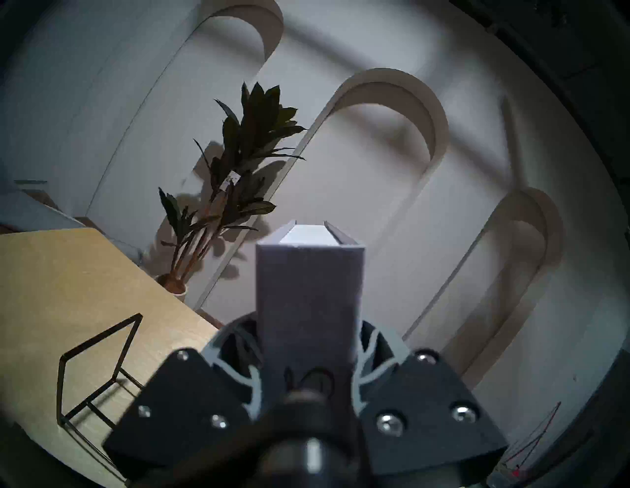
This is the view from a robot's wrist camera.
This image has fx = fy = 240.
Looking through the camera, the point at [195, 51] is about 155.6 centimetres away.
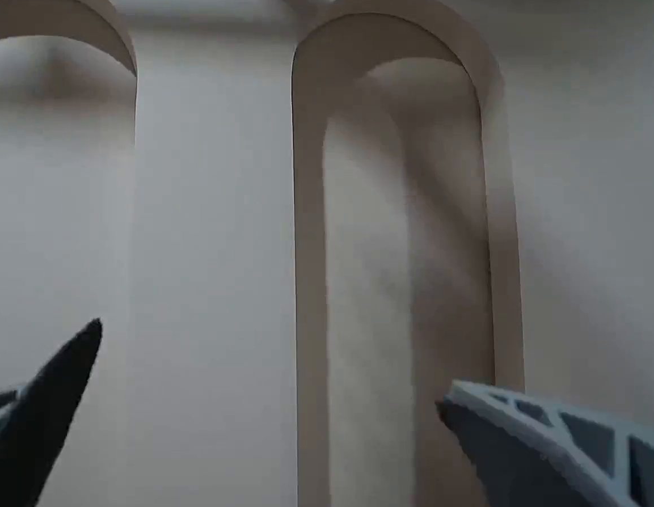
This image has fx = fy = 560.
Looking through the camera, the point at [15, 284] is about 163.0 centimetres away.
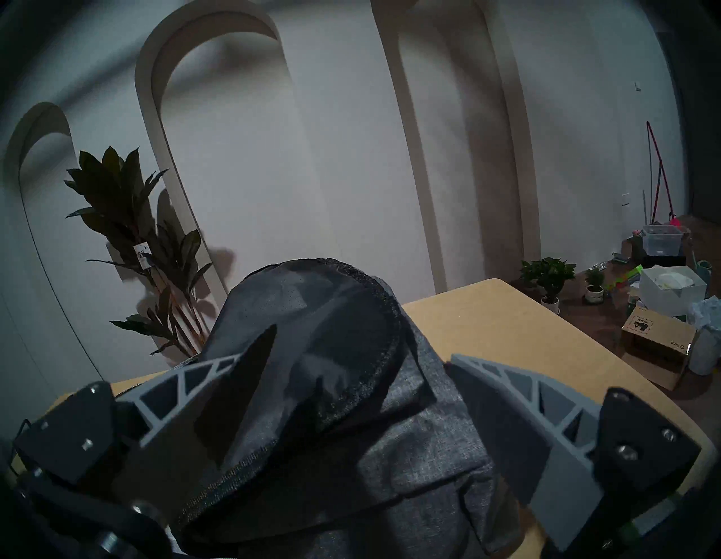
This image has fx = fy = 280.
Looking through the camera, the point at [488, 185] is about 173.3 centimetres away.
